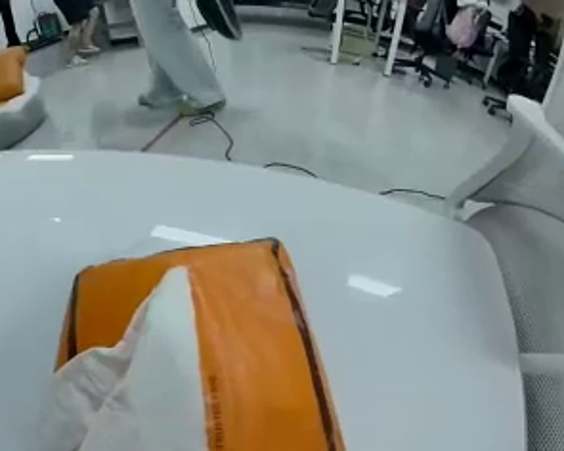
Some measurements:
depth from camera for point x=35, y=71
Around 2400 mm.
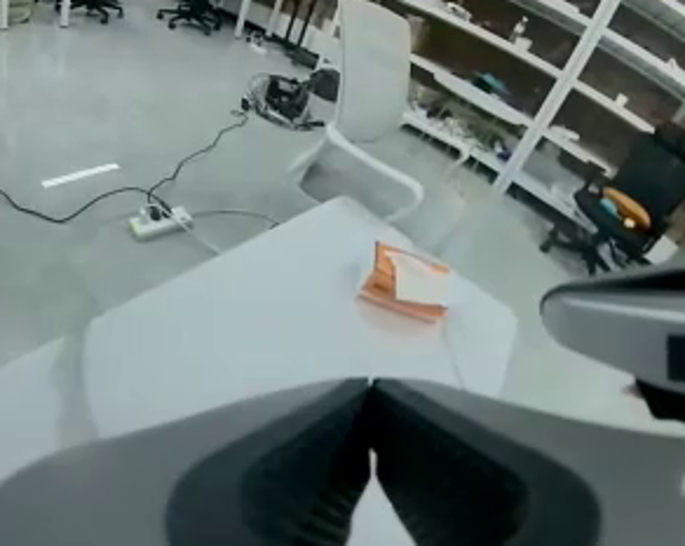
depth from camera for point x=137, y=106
Around 1554 mm.
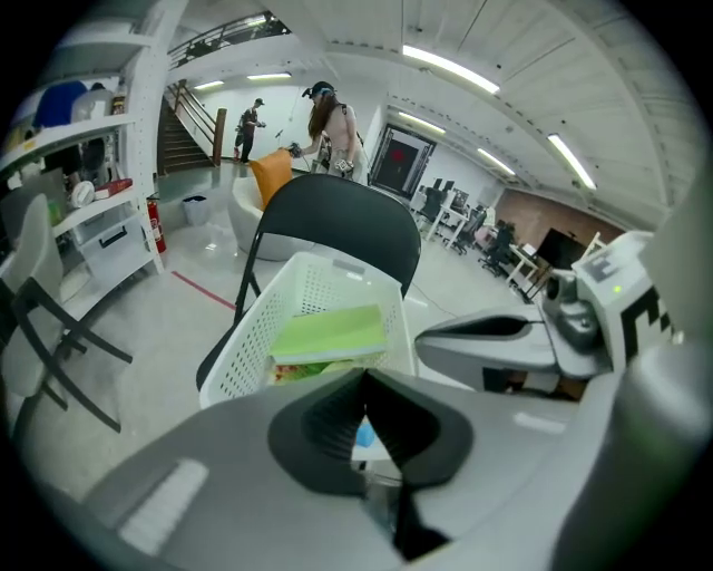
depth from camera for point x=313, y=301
Around 450 mm.
